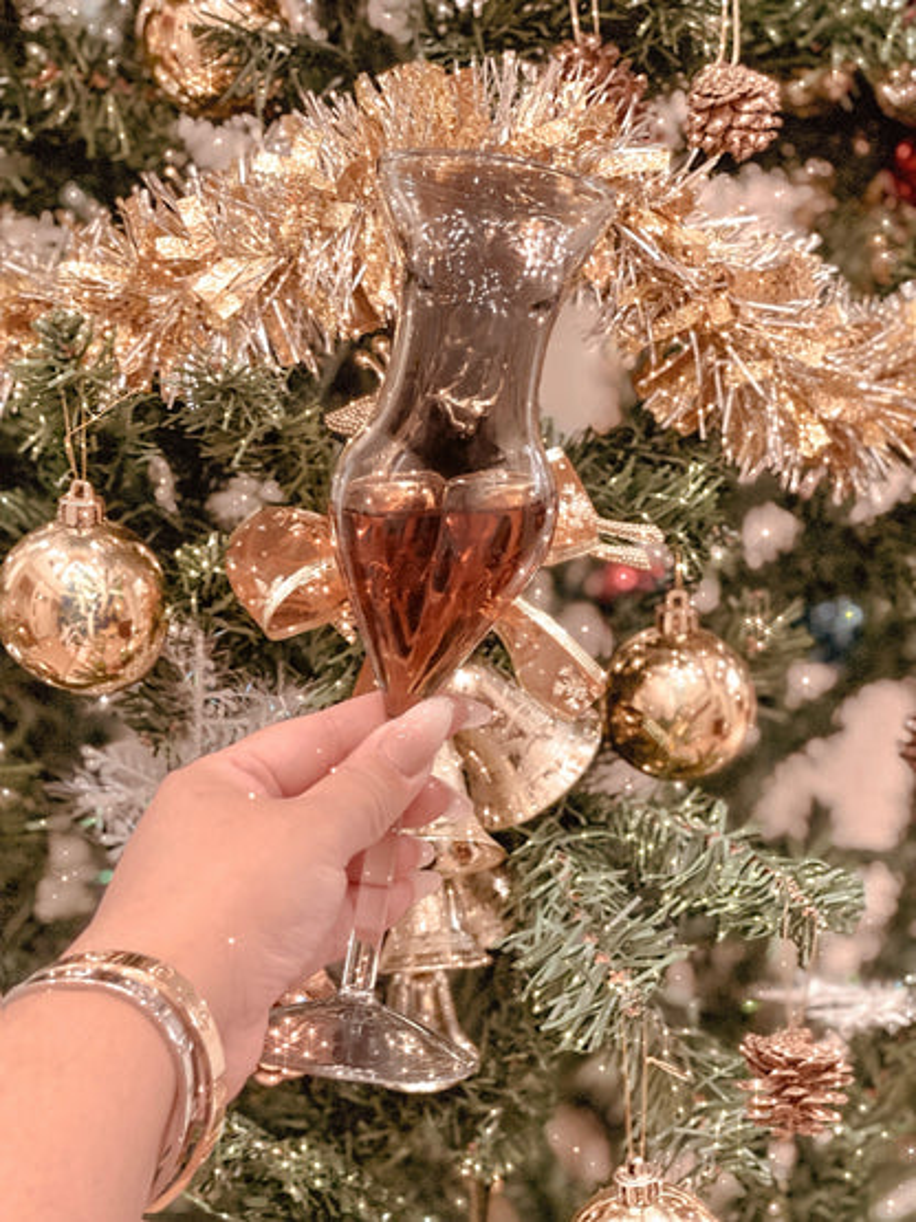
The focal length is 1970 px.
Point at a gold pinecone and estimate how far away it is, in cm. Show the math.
Pixel: (793, 1082)
Endpoints: (762, 1035), (824, 1128)
Size in pixels = √((824 - 762)² + (1128 - 1035)²) = 112 px
Actual size ≈ 4.3 cm
Depth = focal length × actual size / size in pixels = 1970 × 4.3 / 112 = 75.6 cm
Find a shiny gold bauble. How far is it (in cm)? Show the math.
Pixel: (679, 696)
Endpoints: (670, 591), (685, 778)
Size in pixels = √((685 - 670)² + (778 - 591)²) = 188 px
Actual size ≈ 6.9 cm
Depth = focal length × actual size / size in pixels = 1970 × 6.9 / 188 = 72.3 cm
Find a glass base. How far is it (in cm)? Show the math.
Pixel: (362, 1046)
Endpoints: (269, 1031), (476, 1064)
Size in pixels = √((476 - 269)² + (1064 - 1031)²) = 210 px
Actual size ≈ 6.3 cm
Depth = focal length × actual size / size in pixels = 1970 × 6.3 / 210 = 59.1 cm
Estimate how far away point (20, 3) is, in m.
0.83
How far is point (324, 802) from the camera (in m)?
0.56
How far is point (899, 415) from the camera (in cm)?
70.4
